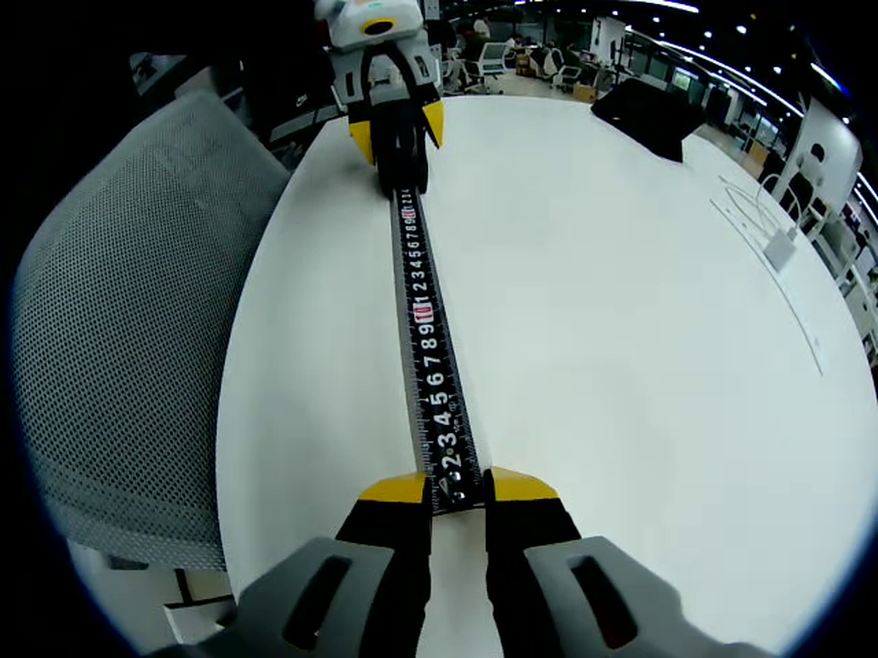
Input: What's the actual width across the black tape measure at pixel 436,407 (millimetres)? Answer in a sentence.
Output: From the image, the width of the black tape measure at pixel 436,407 is estimated at 25 millimetres.
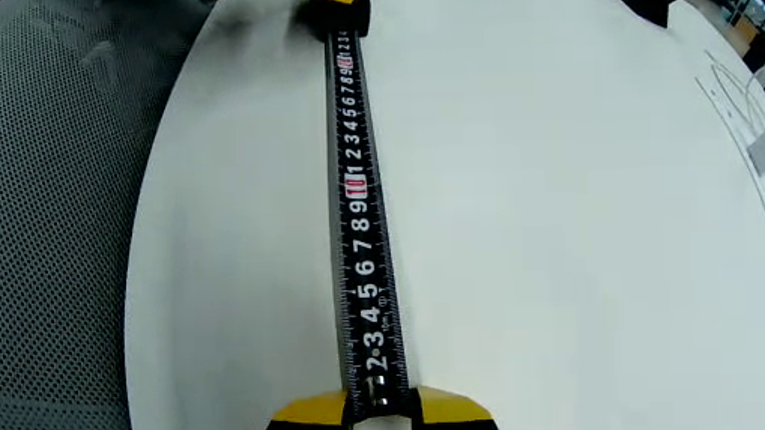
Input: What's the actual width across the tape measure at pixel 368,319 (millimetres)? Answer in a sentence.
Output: From the image, the width of the tape measure at pixel 368,319 is estimated at 23 millimetres.
